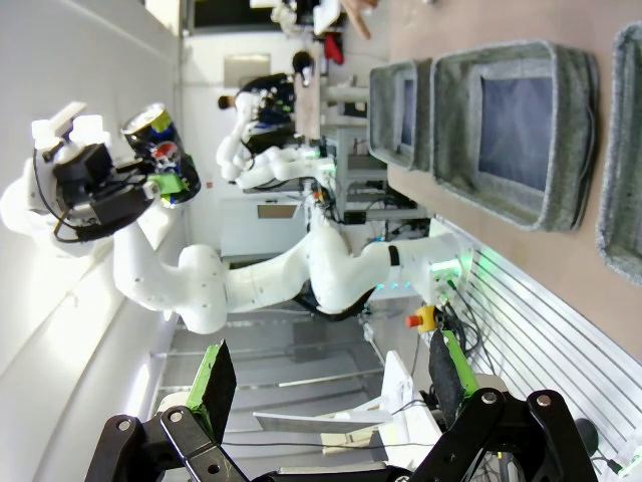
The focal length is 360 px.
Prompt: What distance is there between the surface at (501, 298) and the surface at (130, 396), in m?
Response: about 3.079 m

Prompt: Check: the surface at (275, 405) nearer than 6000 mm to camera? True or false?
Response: true

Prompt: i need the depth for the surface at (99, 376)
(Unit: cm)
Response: about 228.2 cm

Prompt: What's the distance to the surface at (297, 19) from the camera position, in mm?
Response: about 4377 mm

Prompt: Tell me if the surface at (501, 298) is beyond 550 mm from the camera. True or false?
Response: true

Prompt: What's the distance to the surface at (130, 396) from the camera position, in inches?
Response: about 107.7 in

